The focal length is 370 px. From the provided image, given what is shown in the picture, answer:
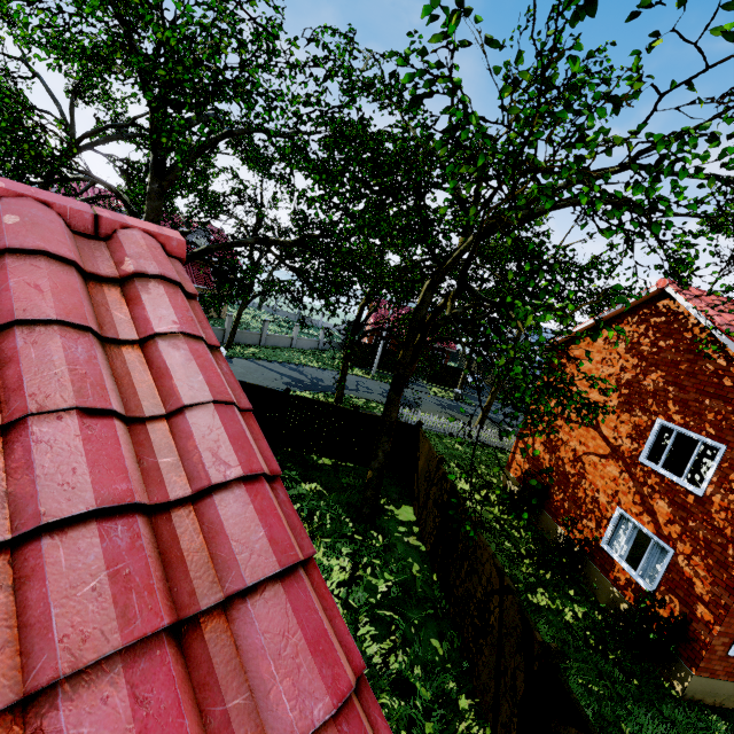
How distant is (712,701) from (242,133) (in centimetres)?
1988

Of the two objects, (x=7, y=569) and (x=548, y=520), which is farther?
(x=548, y=520)

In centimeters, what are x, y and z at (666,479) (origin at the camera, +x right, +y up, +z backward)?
(834, -314, -1021)

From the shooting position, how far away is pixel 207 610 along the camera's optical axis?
1.34 metres

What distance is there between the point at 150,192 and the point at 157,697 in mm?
11913

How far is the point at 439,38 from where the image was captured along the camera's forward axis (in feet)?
10.4

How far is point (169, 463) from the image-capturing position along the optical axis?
1.59m

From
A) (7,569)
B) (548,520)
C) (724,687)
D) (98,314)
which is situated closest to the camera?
(7,569)

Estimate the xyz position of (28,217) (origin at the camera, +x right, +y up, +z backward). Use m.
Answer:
(-1.83, 0.81, -1.98)

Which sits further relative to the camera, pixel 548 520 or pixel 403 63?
pixel 548 520

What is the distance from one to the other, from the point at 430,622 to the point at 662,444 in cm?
835

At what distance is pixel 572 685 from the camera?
26.6 ft

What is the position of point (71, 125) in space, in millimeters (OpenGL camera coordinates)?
(-14761, 12067, -18344)

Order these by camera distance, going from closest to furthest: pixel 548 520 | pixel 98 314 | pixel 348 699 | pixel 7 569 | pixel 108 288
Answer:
pixel 7 569 < pixel 348 699 < pixel 98 314 < pixel 108 288 < pixel 548 520

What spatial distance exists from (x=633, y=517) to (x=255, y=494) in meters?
13.1

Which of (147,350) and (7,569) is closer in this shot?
(7,569)

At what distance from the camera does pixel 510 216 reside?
4.74 metres

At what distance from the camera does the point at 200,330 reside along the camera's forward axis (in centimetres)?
221

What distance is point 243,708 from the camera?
47.5 inches

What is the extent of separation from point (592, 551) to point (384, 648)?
7404 millimetres

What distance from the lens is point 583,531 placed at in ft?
40.7

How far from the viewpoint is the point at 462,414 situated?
100 feet

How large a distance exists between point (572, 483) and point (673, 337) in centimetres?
599
